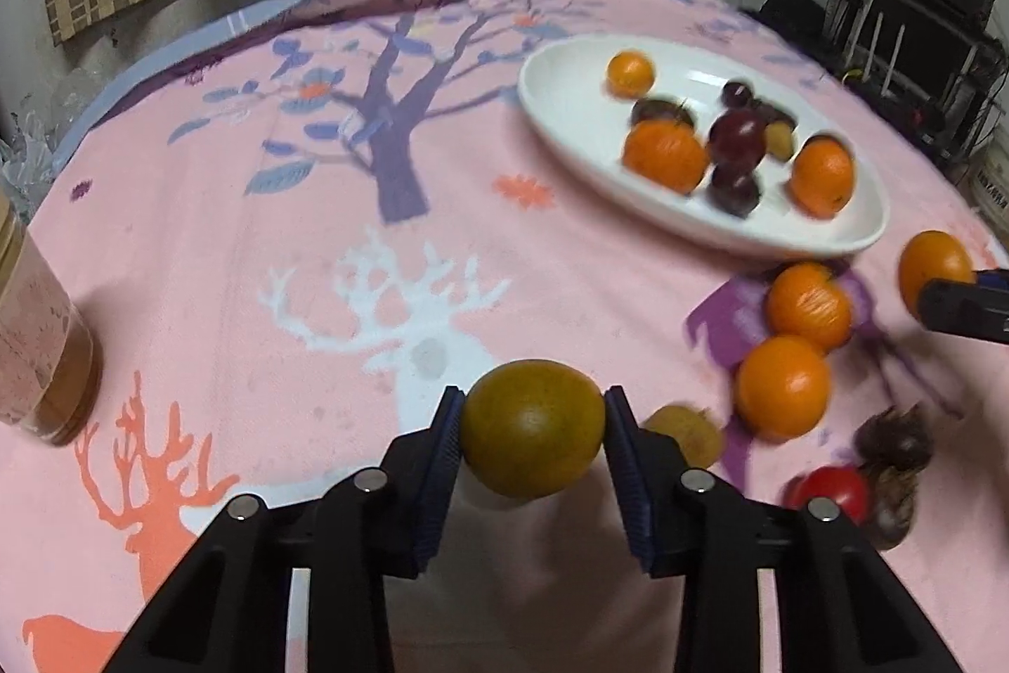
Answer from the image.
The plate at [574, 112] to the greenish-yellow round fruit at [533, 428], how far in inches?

8.7

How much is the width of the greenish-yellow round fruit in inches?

1.4

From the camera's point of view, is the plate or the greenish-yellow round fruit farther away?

plate

